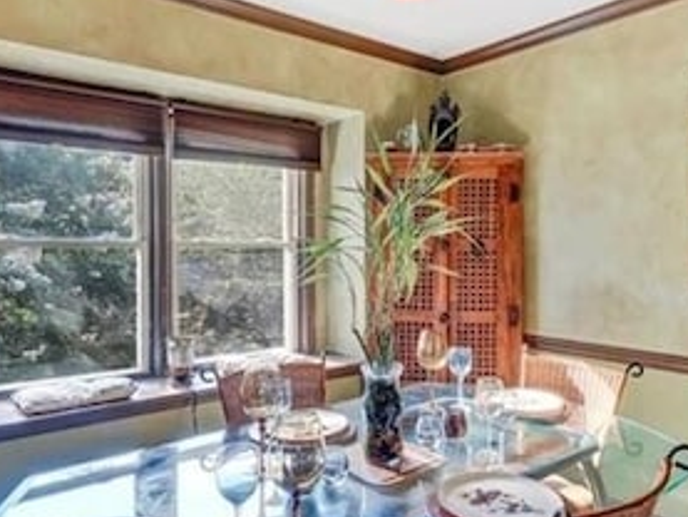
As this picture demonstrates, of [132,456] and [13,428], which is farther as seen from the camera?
[13,428]

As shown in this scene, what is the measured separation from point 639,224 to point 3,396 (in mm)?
2969

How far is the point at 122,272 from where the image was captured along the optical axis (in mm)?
3105

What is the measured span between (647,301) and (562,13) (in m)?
1.50

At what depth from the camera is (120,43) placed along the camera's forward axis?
107 inches

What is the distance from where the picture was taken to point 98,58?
266 cm

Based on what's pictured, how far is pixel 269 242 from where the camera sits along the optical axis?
142 inches

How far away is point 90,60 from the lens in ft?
8.73

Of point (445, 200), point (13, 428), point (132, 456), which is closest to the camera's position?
point (132, 456)

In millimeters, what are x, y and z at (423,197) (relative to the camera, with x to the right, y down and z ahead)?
(236, -175, 1841)

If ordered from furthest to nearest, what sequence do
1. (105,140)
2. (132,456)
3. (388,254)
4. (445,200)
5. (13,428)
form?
(445,200), (105,140), (13,428), (132,456), (388,254)

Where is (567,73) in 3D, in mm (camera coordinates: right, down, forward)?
(1172, -960, 3272)

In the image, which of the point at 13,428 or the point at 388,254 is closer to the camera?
the point at 388,254

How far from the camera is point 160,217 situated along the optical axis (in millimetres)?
3157

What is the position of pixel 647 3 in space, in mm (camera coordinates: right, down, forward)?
(1408, -1175, 2898)

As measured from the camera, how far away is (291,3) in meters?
3.09

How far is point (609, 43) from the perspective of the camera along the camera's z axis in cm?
308

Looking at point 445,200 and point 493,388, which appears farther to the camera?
point 445,200

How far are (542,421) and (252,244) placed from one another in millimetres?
1881

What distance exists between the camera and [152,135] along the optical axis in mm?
3070

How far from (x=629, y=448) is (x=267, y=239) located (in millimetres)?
2191

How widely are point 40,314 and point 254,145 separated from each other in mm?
1345

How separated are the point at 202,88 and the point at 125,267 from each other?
3.09 feet
